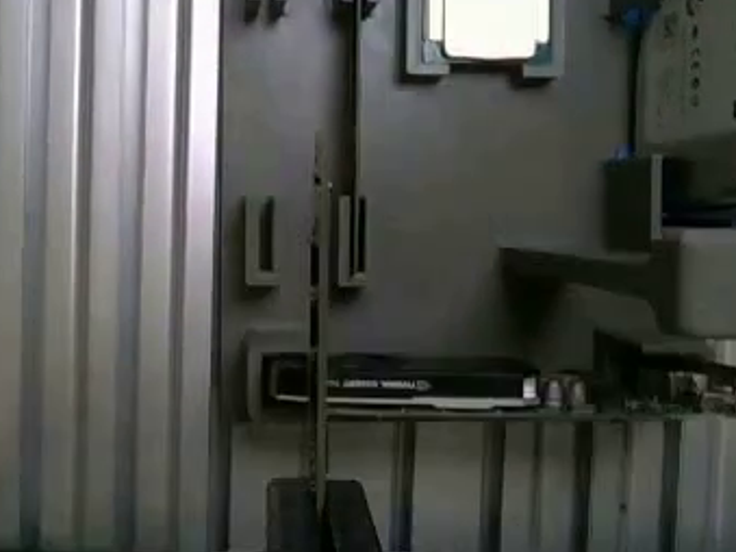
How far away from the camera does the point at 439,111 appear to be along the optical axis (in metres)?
0.36

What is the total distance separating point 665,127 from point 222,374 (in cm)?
20.2

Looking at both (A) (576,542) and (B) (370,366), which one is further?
(A) (576,542)

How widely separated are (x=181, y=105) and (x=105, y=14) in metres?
0.05

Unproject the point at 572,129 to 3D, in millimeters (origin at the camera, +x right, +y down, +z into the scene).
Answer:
(84, -62, 372)

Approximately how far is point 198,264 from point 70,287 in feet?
0.18

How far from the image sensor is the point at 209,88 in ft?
1.14

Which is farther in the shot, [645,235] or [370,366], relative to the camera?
[645,235]

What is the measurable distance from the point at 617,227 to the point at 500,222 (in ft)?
0.15

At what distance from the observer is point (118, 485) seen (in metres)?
0.35

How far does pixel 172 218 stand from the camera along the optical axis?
1.144 feet

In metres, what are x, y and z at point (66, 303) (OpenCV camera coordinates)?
(-0.125, 0.011, 0.342)

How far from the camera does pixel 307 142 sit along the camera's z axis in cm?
35.1

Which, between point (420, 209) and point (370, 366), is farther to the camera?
point (420, 209)

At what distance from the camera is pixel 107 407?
1.141ft

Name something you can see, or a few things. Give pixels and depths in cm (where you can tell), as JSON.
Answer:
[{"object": "ram", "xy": [315, 311]}, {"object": "flat grey holder tray", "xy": [420, 153], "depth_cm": 36.0}, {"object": "ribbed aluminium tabletop", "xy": [31, 161], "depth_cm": 33.8}]

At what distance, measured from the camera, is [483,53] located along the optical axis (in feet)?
1.15

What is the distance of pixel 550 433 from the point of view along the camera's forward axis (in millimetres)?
389
